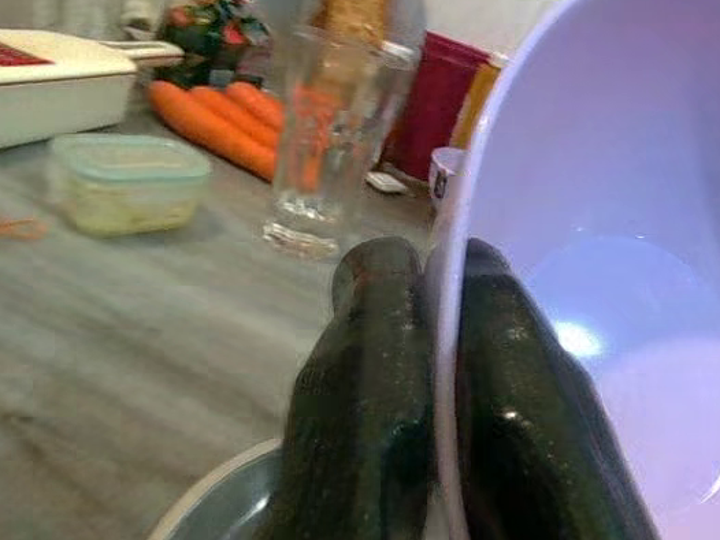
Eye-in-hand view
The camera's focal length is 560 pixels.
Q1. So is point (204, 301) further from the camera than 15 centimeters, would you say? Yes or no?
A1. Yes.

